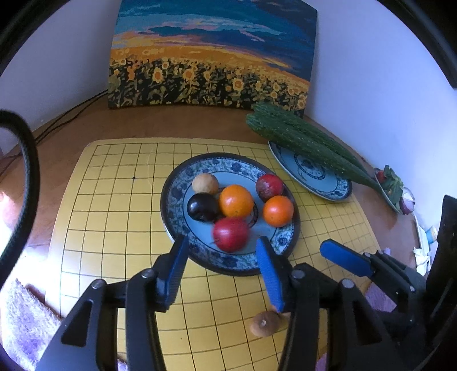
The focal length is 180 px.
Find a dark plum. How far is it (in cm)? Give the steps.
Pixel: (203, 207)
Edge pixels: (186, 207), (218, 207)
Span in pixels = 218 - 186 = 32 px
True span ≈ 2.8 cm
Depth = focal length * true span / span in pixels = 180 * 2.8 / 32 = 15.7 cm
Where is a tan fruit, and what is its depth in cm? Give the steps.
Pixel: (205, 184)
Edge pixels: (191, 182), (218, 184)
Span in pixels = sqrt((218 - 191)^2 + (184 - 182)^2) = 27 px
True span ≈ 2.7 cm
Depth = focal length * true span / span in pixels = 180 * 2.7 / 27 = 18.0 cm
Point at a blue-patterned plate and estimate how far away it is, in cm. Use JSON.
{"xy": [223, 264], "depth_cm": 13.8}
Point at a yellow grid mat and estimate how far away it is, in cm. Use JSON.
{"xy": [114, 217], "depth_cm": 14.9}
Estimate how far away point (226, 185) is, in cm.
20.0
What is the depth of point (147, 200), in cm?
17.0
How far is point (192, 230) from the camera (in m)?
0.156
